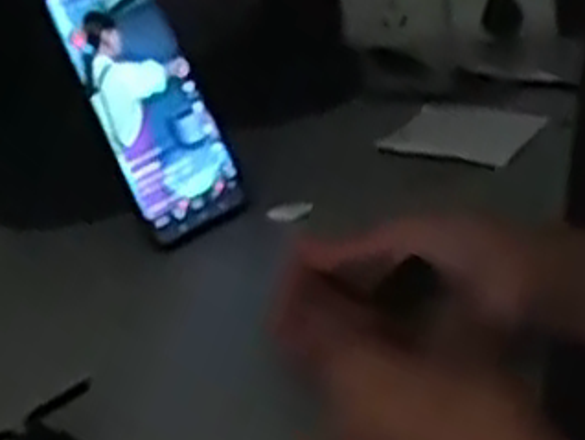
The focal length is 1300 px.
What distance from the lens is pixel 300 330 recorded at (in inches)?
22.98

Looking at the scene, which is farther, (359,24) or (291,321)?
(359,24)

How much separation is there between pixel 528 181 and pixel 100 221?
0.940 ft

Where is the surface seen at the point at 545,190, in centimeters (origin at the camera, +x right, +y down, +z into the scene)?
(17.1, -2.0, 87.7)

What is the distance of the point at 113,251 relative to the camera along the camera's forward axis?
804 mm

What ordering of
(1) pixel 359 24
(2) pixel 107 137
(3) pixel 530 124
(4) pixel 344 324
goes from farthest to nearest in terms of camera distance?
(1) pixel 359 24 → (3) pixel 530 124 → (2) pixel 107 137 → (4) pixel 344 324

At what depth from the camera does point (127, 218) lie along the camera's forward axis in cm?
79.3

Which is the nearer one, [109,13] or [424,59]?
[109,13]

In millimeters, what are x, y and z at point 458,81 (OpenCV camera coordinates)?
(123, -102, 968)

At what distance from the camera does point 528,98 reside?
3.068 feet

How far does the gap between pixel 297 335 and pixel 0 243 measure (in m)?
0.307

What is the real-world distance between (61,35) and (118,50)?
0.117 ft

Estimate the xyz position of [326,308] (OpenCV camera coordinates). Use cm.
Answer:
(1.5, 4.0, 59.0)

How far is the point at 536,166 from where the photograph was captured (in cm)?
88.9

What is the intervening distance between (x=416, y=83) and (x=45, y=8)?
340 mm

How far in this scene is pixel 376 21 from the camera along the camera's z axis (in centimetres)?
111.1

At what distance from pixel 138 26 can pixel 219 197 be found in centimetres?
11.4

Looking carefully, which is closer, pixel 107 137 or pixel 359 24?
pixel 107 137

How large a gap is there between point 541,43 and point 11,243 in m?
0.460

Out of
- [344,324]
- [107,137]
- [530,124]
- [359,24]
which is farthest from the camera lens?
[359,24]

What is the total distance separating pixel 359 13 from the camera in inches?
44.02

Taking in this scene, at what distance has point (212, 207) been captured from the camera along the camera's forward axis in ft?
2.662

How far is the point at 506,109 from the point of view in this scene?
0.937 metres
